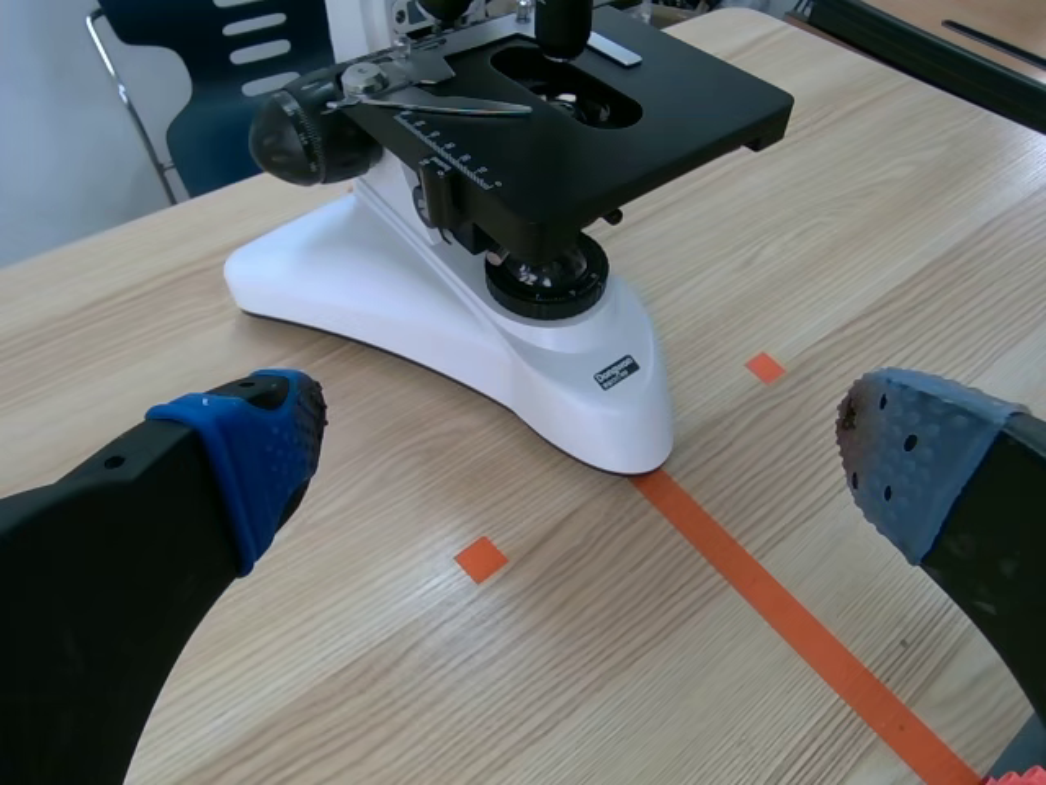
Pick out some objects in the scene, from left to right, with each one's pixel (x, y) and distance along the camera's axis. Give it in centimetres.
1. dark blue chair: [236, 53]; 110.0 cm
2. white and black microscope: [481, 151]; 22.9 cm
3. orange square marker: [482, 558]; 32.2 cm
4. orange square marker: [762, 365]; 40.2 cm
5. orange tape strip: [893, 722]; 27.9 cm

